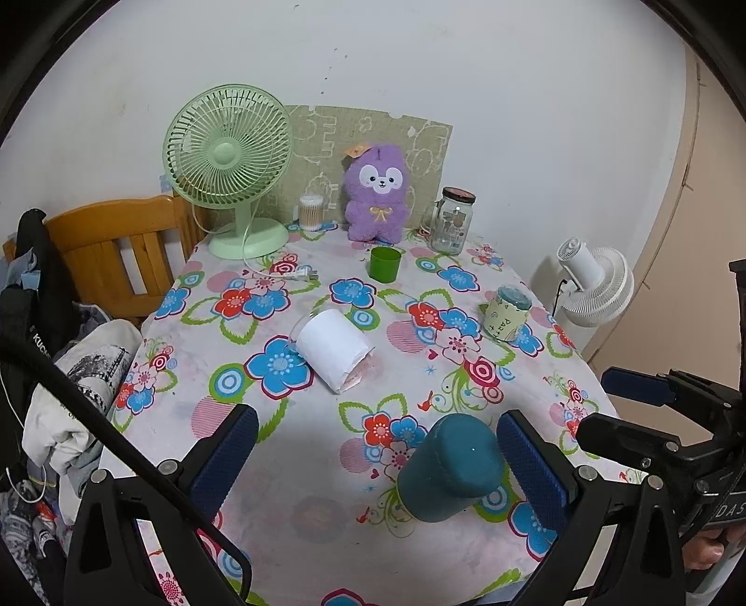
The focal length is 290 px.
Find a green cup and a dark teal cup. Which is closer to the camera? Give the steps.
Green cup: at (384, 257), depth ≈ 50.4 cm
Dark teal cup: at (457, 464), depth ≈ 15.9 cm
Comparison: 15.9 < 50.4
Answer: dark teal cup
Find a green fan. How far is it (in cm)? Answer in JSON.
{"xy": [229, 141], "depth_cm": 31.7}
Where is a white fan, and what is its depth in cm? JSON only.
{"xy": [602, 276], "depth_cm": 66.8}
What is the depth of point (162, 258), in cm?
57.7
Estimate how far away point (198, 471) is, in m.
0.065
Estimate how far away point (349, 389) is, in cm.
32.1
